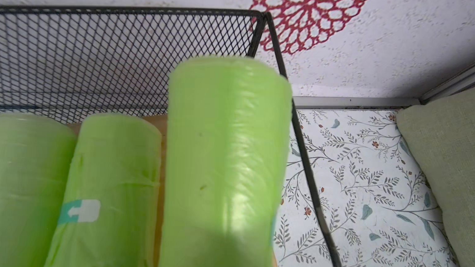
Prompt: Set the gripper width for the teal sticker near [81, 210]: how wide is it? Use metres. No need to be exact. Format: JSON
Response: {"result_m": 0.01}

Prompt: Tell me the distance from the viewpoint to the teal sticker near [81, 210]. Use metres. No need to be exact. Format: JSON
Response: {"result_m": 0.10}

